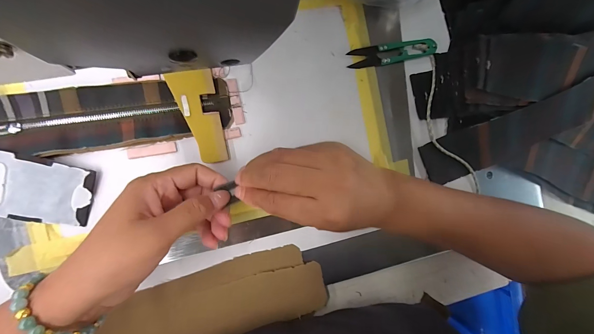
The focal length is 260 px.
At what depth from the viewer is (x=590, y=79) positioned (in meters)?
0.278

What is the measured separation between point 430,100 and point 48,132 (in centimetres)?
38.0

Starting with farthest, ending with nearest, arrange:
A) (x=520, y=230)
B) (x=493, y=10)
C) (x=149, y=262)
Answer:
(x=493, y=10) → (x=520, y=230) → (x=149, y=262)

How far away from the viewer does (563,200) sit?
0.353 metres

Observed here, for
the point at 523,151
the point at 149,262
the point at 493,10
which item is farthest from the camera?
the point at 523,151

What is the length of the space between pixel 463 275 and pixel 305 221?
0.269 meters

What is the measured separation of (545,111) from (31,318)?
474 mm

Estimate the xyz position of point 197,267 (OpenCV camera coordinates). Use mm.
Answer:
(-99, 100, 260)

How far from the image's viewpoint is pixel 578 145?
340mm

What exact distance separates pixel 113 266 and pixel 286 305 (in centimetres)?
15.9

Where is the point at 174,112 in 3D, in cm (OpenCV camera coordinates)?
(-12.0, -5.3, 25.6)

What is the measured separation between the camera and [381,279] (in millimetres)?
302

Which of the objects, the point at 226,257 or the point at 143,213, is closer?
the point at 143,213

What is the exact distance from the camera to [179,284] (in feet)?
0.836

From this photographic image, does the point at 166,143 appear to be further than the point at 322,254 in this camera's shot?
No

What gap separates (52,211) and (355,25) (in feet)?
1.157

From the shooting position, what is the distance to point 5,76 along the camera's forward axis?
12.1cm

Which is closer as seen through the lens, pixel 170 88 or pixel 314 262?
pixel 170 88

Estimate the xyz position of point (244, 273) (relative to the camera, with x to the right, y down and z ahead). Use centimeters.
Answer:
(-5.3, 10.7, 26.3)

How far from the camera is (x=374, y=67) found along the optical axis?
294 mm

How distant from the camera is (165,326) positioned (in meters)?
0.250

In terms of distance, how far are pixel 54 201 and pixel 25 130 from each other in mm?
66

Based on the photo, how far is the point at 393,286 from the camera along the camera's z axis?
305 millimetres
